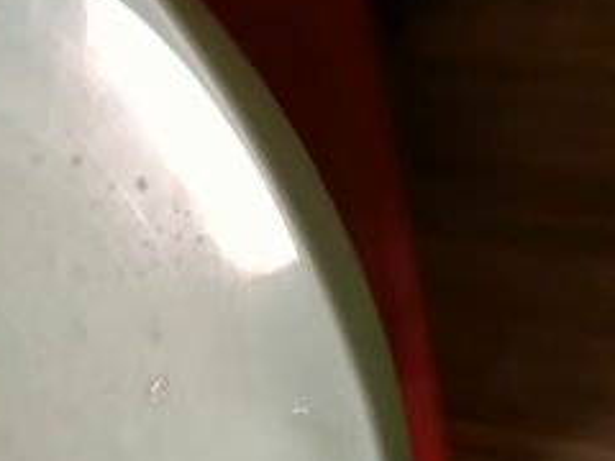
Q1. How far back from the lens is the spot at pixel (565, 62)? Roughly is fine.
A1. Relative to the camera, the spot at pixel (565, 62) sits at a depth of 0.09 metres.

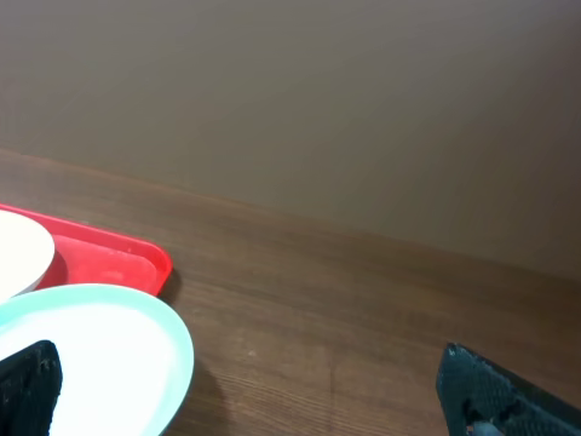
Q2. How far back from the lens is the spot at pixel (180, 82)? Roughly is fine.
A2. Relative to the camera, the spot at pixel (180, 82) sits at a depth of 0.54 metres.

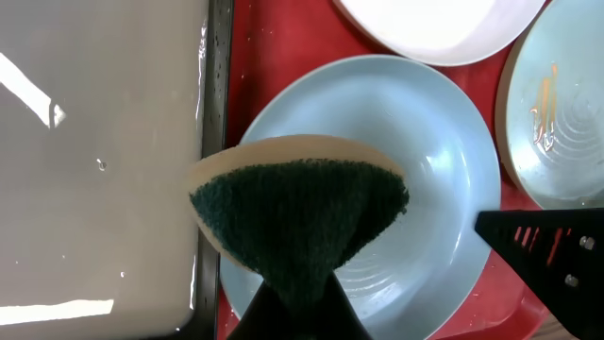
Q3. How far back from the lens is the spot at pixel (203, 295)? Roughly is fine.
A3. Relative to the camera, the spot at pixel (203, 295) sits at a depth of 0.17 metres.

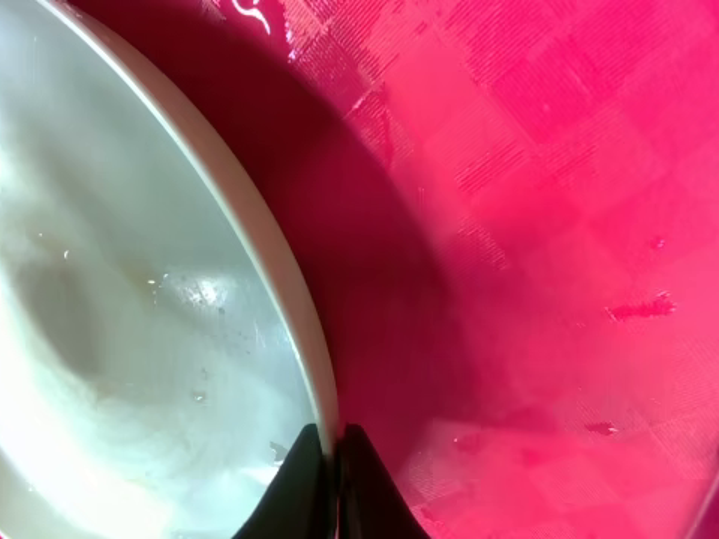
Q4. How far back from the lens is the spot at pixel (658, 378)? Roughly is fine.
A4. Relative to the camera, the spot at pixel (658, 378) sits at a depth of 0.08 metres.

